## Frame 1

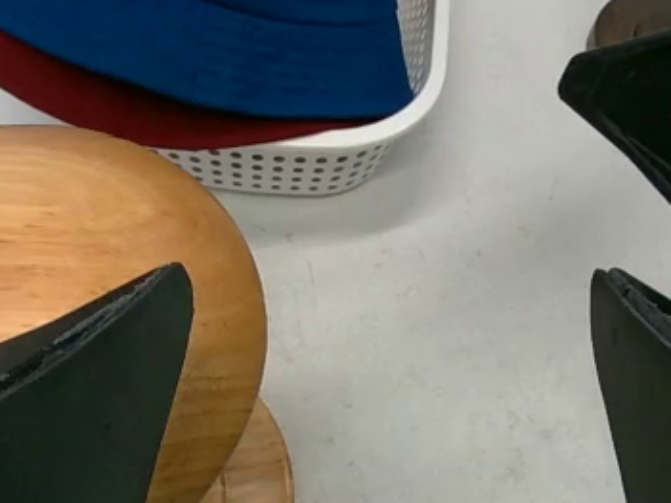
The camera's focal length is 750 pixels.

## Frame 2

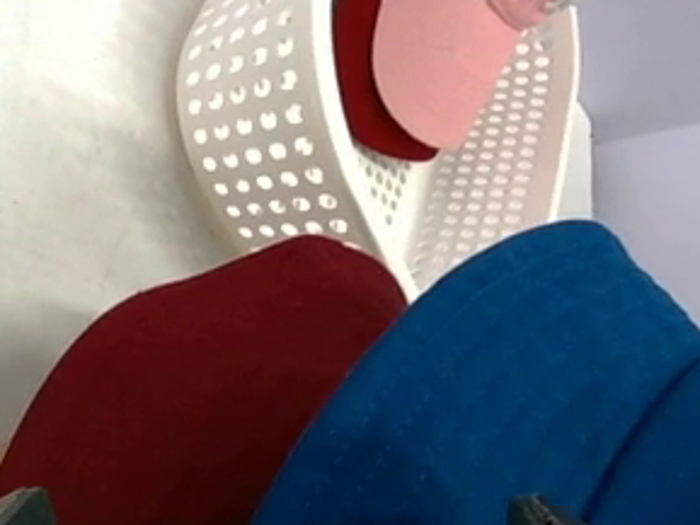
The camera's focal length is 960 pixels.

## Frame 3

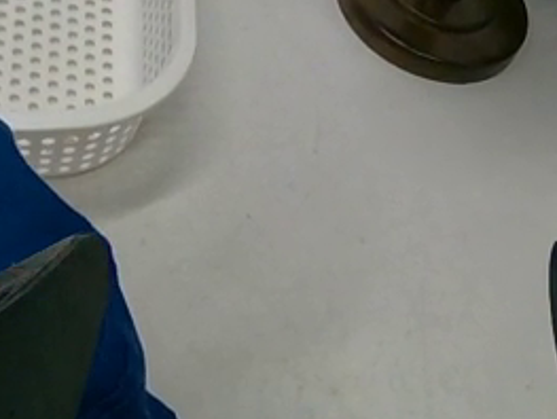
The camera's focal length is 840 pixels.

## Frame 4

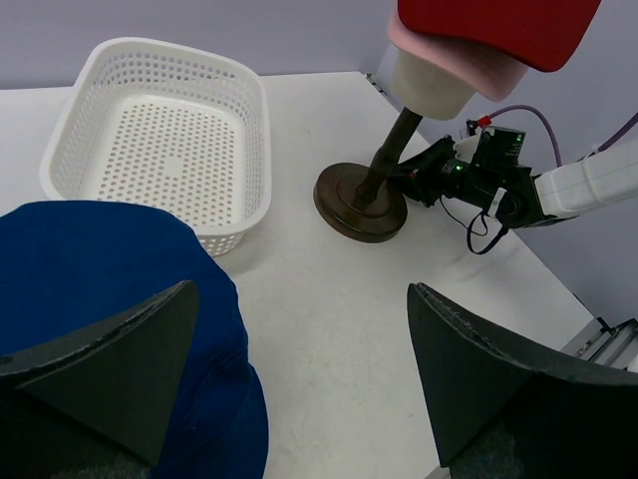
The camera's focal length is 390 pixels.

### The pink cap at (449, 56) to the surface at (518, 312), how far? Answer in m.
0.443 m

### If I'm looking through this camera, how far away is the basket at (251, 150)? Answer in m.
0.578 m

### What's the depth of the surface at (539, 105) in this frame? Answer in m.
0.694 m

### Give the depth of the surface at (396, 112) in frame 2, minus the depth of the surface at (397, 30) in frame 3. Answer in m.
-0.080 m

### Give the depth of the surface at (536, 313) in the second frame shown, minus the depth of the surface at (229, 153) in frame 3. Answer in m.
-0.340 m

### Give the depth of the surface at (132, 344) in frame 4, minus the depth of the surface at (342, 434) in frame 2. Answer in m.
-0.065 m

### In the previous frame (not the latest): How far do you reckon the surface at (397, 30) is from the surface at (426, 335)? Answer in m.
0.229 m

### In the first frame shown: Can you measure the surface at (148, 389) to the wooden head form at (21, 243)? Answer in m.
0.059 m

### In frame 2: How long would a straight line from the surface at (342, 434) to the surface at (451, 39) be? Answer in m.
0.370 m

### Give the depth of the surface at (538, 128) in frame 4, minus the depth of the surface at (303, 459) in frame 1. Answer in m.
0.323 m

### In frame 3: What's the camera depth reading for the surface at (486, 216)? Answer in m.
0.547 m

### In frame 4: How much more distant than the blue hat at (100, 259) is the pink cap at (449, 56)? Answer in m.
0.115 m

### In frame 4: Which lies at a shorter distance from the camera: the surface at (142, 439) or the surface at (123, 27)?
the surface at (142, 439)

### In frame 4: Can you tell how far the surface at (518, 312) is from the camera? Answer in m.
0.606 m

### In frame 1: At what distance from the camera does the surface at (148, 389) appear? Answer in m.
0.132 m

